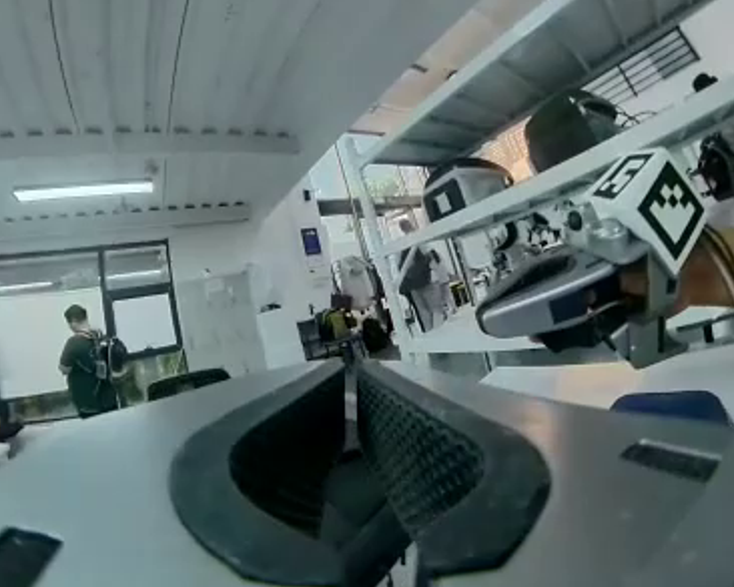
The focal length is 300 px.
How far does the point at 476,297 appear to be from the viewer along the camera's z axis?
1707 mm

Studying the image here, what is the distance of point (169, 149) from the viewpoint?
199.3cm

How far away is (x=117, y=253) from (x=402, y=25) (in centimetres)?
434.5

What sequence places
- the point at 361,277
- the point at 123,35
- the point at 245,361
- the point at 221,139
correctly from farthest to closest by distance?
the point at 361,277 > the point at 245,361 > the point at 221,139 > the point at 123,35

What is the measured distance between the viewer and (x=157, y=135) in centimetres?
192.4

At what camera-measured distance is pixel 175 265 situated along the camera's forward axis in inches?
144.45

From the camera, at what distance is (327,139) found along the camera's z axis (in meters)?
2.478

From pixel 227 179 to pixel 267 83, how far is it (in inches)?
69.03

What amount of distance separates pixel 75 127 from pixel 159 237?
7.468 feet

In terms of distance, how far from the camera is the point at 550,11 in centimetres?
52.6

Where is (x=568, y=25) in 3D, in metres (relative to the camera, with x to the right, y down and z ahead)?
(0.668, -0.789, 0.616)

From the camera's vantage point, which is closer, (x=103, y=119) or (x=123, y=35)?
(x=123, y=35)

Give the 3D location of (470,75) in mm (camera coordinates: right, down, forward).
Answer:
(348, -676, 779)

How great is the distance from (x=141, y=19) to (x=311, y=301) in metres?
4.141

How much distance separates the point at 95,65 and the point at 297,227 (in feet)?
12.295

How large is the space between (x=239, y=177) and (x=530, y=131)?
10.764 ft

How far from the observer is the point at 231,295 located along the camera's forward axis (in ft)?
12.105

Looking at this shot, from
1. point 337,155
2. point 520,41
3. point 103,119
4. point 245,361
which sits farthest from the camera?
point 337,155

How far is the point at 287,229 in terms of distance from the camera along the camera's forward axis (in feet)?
15.271

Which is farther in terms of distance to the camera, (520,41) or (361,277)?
(361,277)

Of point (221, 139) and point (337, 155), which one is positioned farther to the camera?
point (337, 155)

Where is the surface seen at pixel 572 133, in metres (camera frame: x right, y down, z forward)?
(0.696, -0.488, 0.807)

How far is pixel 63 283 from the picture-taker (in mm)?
2940
